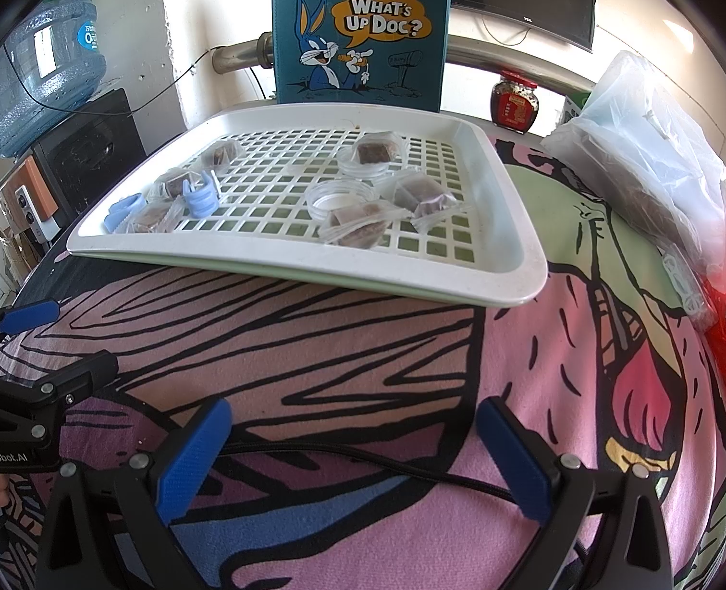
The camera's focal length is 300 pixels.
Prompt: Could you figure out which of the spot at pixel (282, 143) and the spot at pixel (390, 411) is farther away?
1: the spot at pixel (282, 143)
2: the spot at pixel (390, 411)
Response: 1

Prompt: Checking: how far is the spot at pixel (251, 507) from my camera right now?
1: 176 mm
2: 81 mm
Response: 2

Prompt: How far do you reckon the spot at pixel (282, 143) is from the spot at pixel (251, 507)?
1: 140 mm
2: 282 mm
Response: 2

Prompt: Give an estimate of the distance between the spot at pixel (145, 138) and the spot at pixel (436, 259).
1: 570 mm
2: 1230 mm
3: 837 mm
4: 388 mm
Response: 1

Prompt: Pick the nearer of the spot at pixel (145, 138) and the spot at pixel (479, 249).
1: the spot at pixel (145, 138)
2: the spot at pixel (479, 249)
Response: 2

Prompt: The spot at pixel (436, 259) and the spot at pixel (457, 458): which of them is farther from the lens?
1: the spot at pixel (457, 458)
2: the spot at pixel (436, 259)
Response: 2

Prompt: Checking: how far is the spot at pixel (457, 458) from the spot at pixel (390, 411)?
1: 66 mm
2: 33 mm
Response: 2

